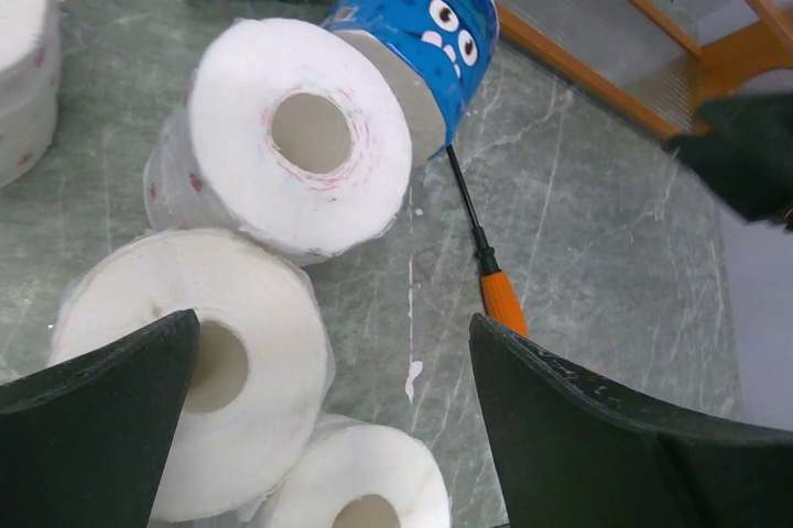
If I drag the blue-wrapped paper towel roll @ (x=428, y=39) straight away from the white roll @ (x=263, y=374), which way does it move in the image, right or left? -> Right
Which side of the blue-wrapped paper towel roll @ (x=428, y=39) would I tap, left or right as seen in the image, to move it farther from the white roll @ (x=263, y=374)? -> Left
